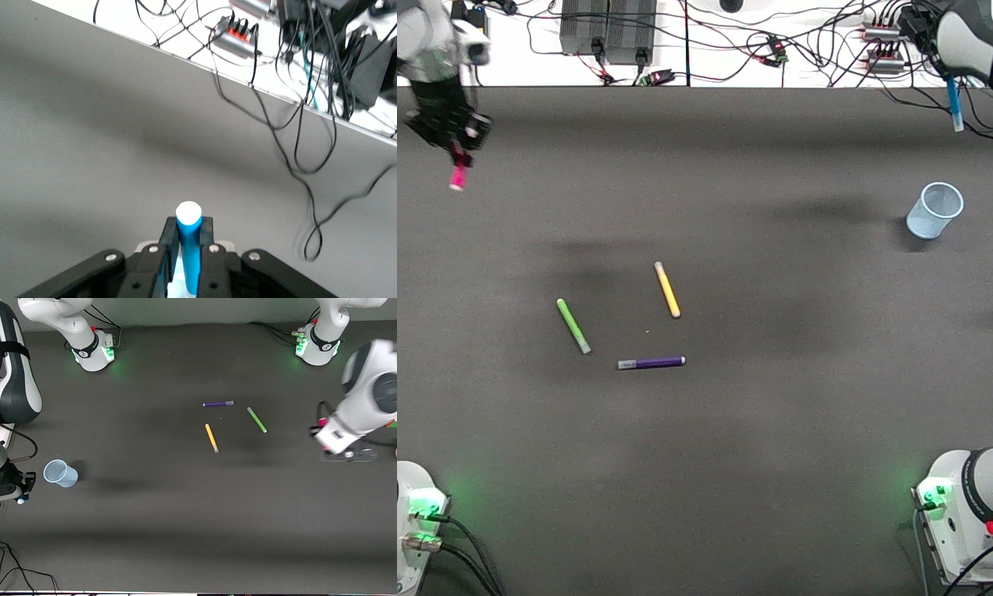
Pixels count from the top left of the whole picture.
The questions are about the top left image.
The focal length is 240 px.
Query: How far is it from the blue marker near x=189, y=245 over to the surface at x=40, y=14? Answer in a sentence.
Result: Going straight from the blue marker near x=189, y=245 to the surface at x=40, y=14 covers 0.516 meters.
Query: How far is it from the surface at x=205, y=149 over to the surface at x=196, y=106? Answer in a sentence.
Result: Going straight from the surface at x=205, y=149 to the surface at x=196, y=106 covers 0.087 meters.
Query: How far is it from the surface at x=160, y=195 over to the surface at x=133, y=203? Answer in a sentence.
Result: Going straight from the surface at x=160, y=195 to the surface at x=133, y=203 covers 0.050 meters.
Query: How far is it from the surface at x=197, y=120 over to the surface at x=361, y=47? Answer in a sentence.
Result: Going straight from the surface at x=197, y=120 to the surface at x=361, y=47 covers 0.417 meters.
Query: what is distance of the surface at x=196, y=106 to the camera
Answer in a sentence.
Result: The camera sees the surface at x=196, y=106 at a depth of 0.483 meters.
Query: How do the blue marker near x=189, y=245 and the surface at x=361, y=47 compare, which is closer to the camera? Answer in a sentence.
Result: In this photo, of the blue marker near x=189, y=245 and the surface at x=361, y=47, the one closer to the camera is the blue marker near x=189, y=245.
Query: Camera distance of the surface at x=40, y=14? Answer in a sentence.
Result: Along the camera's viewing axis, the surface at x=40, y=14 is 0.442 meters out.
